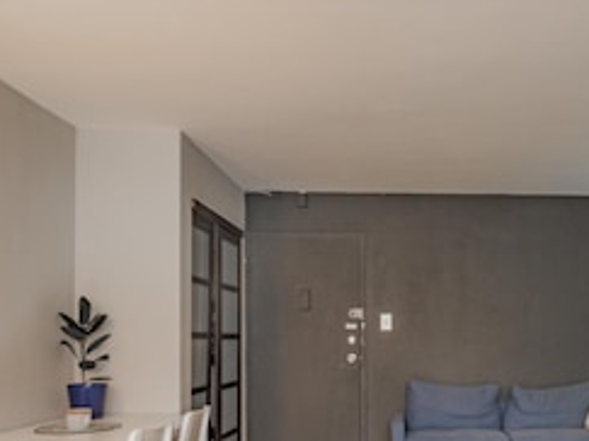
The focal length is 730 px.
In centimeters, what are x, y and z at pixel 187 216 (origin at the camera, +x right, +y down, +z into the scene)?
(-60, 0, 479)

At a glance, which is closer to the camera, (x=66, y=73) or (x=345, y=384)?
(x=66, y=73)

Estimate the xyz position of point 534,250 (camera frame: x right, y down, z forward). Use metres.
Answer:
(2.05, 0.24, 6.01)

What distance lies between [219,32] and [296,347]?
140 inches

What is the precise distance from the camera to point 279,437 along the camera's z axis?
612 centimetres

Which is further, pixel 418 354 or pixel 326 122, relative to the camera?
pixel 418 354

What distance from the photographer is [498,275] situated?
603 centimetres

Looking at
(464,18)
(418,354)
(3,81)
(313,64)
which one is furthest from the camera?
(418,354)

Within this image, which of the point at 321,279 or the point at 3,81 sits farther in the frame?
the point at 321,279

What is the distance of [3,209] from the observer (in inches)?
159

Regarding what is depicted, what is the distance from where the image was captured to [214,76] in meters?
3.68

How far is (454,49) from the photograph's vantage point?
3099 mm

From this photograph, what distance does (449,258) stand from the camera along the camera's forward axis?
6.12 meters

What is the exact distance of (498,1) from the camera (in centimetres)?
263

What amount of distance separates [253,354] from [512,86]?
3598 mm

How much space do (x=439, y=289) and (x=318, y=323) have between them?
1061mm

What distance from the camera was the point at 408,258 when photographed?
618 centimetres

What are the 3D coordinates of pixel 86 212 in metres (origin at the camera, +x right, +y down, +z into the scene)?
(-1.15, -0.01, 4.76)

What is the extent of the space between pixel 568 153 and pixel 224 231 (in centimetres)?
261

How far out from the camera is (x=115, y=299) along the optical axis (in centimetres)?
466

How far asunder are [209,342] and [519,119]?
2715mm

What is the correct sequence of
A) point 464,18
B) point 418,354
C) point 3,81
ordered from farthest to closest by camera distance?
point 418,354, point 3,81, point 464,18

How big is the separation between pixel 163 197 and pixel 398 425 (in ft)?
7.74
